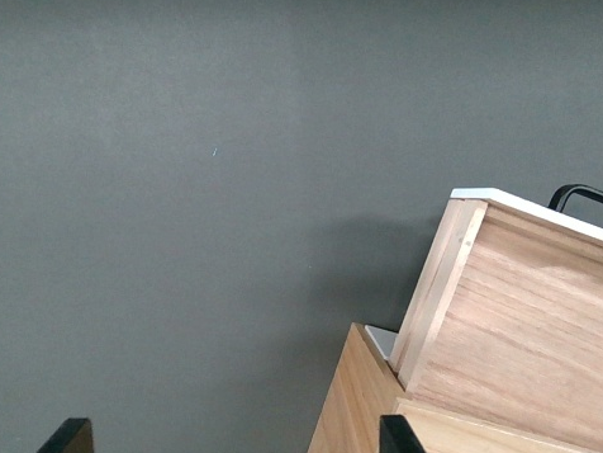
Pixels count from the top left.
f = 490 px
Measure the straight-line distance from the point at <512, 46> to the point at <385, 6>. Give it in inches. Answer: 5.8 in
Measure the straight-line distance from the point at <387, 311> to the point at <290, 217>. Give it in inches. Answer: 6.4 in
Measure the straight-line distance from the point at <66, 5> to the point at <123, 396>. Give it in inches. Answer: 17.7 in
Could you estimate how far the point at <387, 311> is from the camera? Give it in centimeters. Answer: 59.1 cm
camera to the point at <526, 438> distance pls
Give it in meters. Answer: 0.389 m
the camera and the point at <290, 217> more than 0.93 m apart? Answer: no
